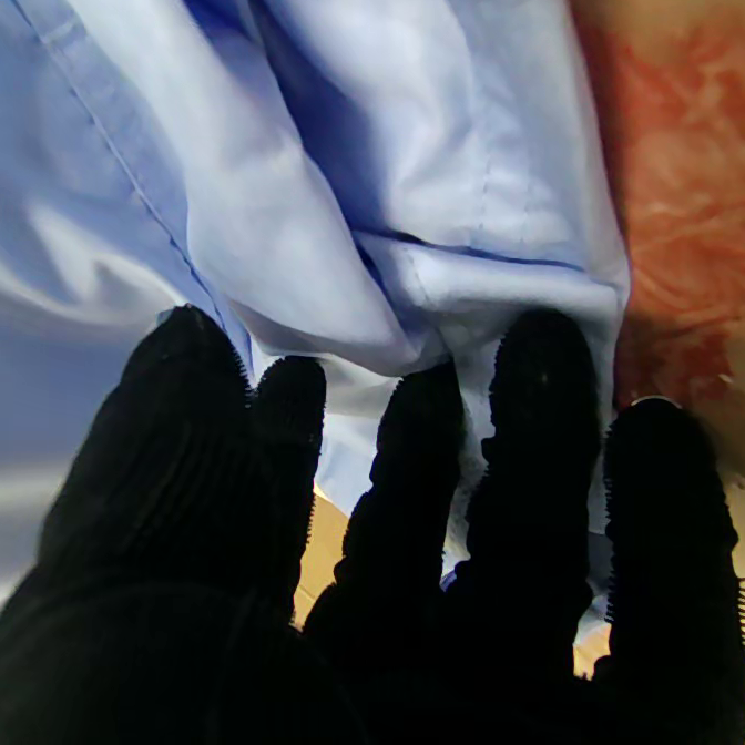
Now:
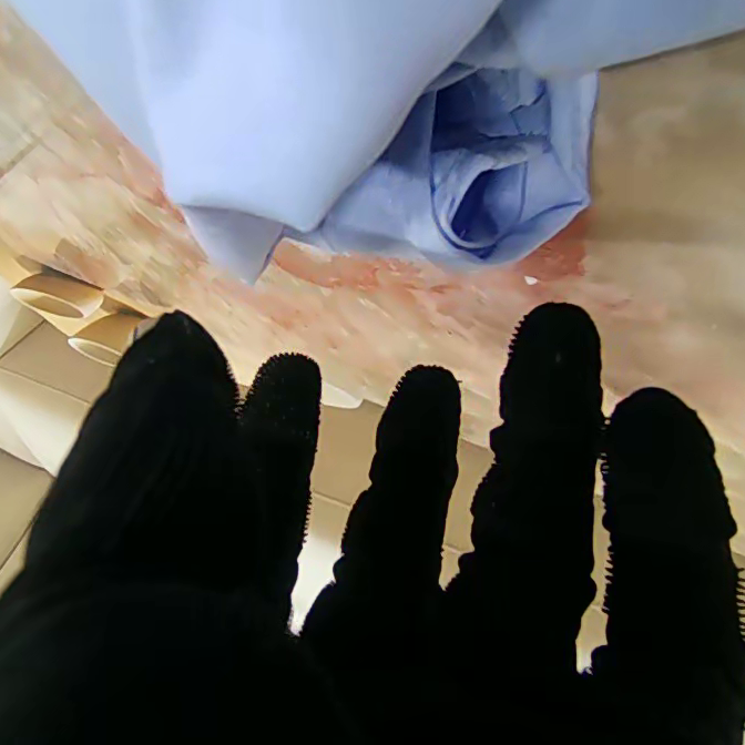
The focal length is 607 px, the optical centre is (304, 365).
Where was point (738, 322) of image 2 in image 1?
hidden
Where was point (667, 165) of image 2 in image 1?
hidden
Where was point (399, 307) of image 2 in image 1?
hidden
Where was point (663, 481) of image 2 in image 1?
on the gripper
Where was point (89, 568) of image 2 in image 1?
on the gripper
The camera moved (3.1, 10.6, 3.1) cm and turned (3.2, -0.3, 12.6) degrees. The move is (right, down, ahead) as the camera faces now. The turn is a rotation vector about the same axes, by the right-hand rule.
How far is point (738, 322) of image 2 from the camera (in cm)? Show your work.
Same point in image 1: hidden, so can't triangulate
Estimated depth ~ 16.8 cm
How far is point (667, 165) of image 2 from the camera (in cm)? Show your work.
Same point in image 1: hidden, so can't triangulate
Estimated depth ~ 14.4 cm
